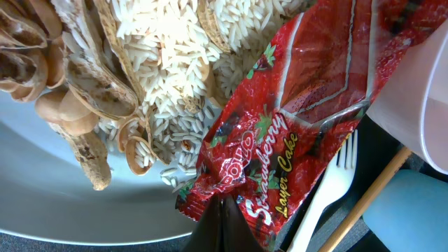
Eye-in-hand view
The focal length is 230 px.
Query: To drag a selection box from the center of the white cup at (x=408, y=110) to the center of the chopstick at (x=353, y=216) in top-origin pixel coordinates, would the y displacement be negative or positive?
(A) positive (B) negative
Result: A
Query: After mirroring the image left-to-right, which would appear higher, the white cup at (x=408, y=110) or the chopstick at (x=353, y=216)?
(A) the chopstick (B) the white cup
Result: B
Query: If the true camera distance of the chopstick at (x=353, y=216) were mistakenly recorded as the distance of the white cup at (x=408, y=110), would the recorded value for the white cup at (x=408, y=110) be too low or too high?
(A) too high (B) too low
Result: A
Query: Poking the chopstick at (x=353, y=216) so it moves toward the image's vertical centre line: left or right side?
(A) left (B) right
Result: B
